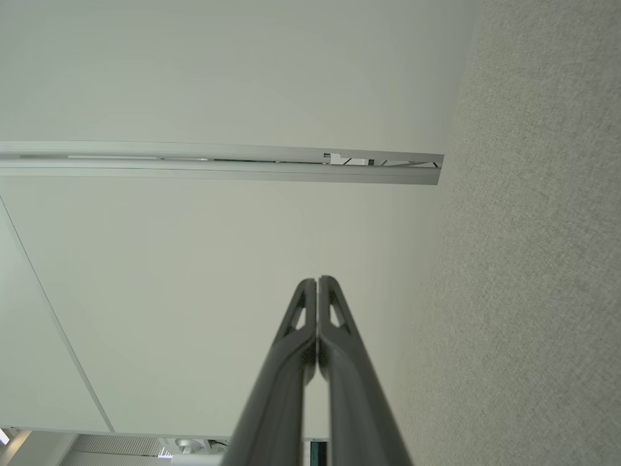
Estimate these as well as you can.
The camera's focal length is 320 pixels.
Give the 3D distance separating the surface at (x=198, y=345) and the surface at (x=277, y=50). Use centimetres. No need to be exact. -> Roughly 74 centimetres.
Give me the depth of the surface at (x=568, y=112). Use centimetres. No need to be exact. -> Roughly 19 centimetres.
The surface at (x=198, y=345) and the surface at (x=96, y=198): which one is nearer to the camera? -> The surface at (x=96, y=198).
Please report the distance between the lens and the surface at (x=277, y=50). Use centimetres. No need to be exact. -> Roughly 61 centimetres.
